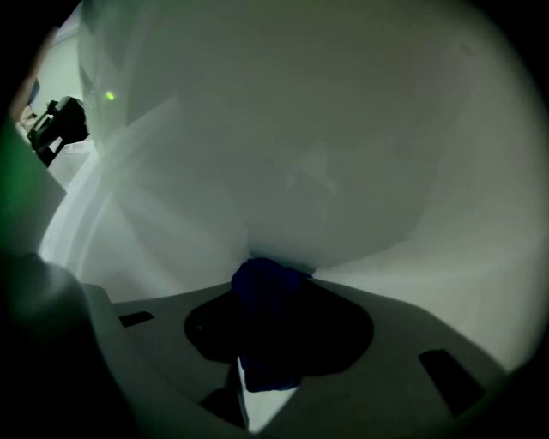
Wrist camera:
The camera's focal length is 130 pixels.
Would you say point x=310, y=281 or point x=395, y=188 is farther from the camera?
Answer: point x=310, y=281
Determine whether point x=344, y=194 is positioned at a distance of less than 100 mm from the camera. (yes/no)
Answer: yes
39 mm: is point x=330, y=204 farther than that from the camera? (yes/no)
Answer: yes
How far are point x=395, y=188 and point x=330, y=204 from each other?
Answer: 40 mm
